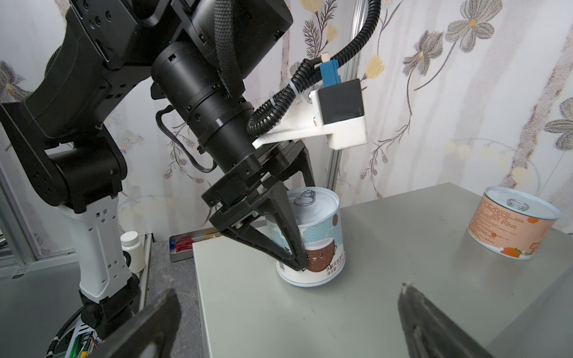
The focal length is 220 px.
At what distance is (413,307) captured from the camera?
85 millimetres

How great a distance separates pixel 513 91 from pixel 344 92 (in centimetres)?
55.1

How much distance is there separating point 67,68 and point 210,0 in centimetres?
18.2

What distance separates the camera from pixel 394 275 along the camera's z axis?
0.25m

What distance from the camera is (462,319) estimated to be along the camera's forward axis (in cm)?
20.9

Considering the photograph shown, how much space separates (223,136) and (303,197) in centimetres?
9.7

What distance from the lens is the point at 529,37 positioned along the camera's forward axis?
1.417 ft

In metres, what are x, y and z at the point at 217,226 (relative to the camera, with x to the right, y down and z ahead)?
(-0.057, 0.037, 0.186)

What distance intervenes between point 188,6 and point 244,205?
6.07 inches

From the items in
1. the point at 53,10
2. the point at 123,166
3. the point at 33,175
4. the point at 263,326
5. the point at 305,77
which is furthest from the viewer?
the point at 53,10

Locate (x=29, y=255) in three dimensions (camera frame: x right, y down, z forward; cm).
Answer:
(-72.1, 20.0, 63.5)

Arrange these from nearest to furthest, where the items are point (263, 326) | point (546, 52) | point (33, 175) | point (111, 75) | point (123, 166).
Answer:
point (263, 326) < point (111, 75) < point (33, 175) < point (123, 166) < point (546, 52)

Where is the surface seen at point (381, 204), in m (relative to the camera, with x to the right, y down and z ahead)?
(0.163, 0.041, 0.382)

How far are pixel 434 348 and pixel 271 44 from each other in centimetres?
19.4

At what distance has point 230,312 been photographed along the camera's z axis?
7.78 inches

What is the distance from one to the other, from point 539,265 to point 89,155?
2.039 ft

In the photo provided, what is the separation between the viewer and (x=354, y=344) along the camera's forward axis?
18.3 centimetres

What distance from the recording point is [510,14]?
45.2 cm

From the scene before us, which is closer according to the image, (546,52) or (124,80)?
(124,80)

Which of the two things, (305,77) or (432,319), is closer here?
(432,319)

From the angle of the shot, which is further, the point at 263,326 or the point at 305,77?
the point at 263,326

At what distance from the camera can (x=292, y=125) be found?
0.18 meters

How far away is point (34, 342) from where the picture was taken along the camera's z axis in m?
0.48
